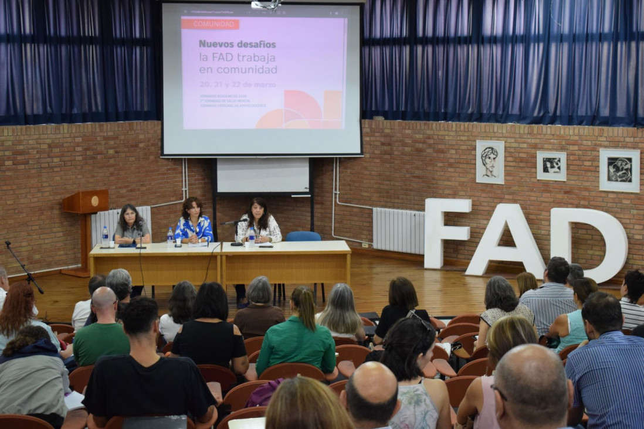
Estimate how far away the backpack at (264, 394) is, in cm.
345.3
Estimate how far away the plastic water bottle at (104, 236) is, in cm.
842.2
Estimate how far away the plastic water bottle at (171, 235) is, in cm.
832.0
